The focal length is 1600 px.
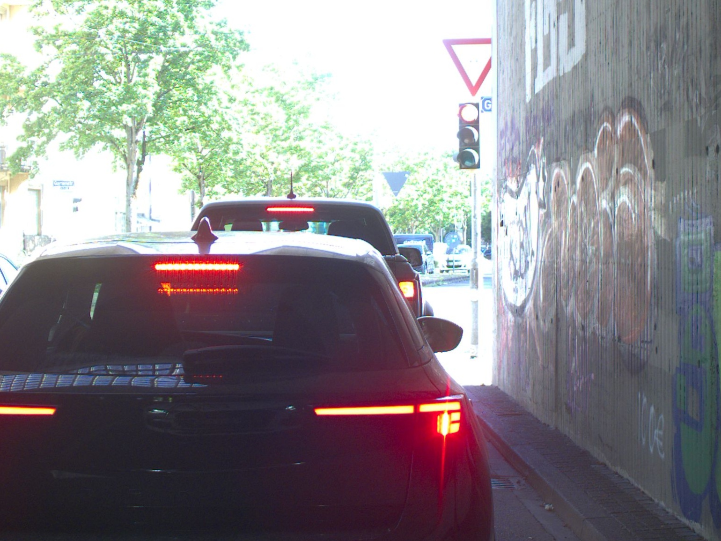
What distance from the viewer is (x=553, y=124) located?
41.8 feet

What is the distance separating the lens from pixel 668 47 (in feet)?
28.1

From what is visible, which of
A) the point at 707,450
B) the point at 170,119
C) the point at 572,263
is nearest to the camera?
the point at 707,450

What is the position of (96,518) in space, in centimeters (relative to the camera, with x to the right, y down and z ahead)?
(-70, 65, 424)

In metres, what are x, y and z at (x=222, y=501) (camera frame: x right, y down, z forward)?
(-0.37, 0.61, 4.29)

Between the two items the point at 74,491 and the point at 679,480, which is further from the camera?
the point at 679,480

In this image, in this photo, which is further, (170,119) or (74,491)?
(170,119)

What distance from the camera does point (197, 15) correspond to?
53607 millimetres

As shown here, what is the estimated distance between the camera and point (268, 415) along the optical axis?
13.9 feet

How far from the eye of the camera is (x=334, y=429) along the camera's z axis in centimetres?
428

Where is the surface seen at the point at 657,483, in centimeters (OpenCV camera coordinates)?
(163, 116, 885)

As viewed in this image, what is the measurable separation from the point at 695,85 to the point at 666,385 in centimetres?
169

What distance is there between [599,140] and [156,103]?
43954 mm

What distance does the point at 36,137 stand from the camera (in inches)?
2285

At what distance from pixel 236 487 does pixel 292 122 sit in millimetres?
62591

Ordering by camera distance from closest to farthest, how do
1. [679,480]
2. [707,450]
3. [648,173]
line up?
1. [707,450]
2. [679,480]
3. [648,173]

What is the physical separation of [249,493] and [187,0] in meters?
51.2

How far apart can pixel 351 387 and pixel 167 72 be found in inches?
1977

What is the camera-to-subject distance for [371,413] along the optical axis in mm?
4353

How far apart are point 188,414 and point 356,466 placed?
19.4 inches

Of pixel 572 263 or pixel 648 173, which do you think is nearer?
pixel 648 173

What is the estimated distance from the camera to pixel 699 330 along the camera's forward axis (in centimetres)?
795

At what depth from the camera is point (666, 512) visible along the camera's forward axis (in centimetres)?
850
